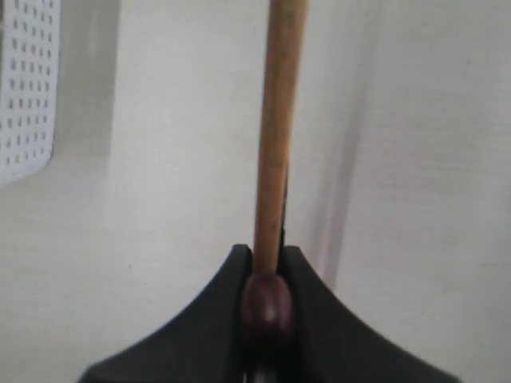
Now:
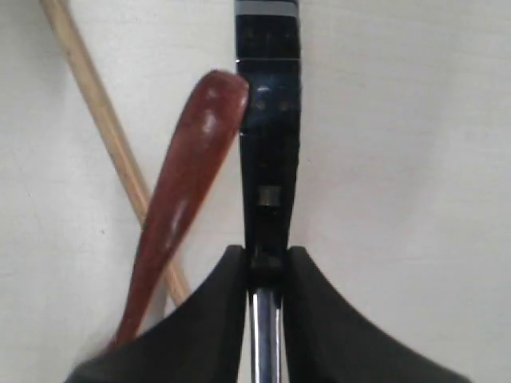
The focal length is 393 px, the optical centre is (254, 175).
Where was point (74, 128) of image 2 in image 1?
[118, 198]
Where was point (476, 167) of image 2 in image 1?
[394, 220]
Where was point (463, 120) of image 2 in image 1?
[379, 187]
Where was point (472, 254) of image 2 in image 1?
[400, 283]
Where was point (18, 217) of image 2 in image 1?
[82, 256]
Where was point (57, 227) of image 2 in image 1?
[106, 263]
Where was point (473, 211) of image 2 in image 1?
[396, 252]
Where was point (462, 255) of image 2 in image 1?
[392, 284]
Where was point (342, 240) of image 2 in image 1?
hidden
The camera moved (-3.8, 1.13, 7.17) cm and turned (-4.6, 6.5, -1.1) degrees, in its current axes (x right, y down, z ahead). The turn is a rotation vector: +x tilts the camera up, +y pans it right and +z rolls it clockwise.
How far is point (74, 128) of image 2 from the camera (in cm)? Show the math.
In image 1: (118, 198)
Lens distortion: small
With the camera's turn undone = (118, 198) rotated by (4.6, -6.5, 1.1) degrees = (66, 164)
Disparity in y = 164 - 128 = 36 px
Pixels from centre = 164 - 175 = -11 px
Depth = (focal length * move down - pixels from centre * move ahead) / disparity = (393 * 1.13 - (-11) * 7.17) / 36 = (444.09 - (-78.87)) / 36 = 522.96 / 36 = 14.5 cm
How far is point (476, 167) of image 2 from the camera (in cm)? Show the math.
In image 1: (394, 220)
Lens distortion: small
With the camera's turn undone = (394, 220) rotated by (4.6, -6.5, 1.1) degrees = (344, 189)
Disparity in x = 344 - 476 = -132 px
Pixels from centre = 344 - 254 = 90 px
Depth = (focal length * move right - pixels from centre * move ahead) / disparity = (393 * (-3.8) - 90 * 7.17) / (-132) = (-1493.4 - 645.3) / (-132) = -2138.7 / (-132) = 16.2 cm
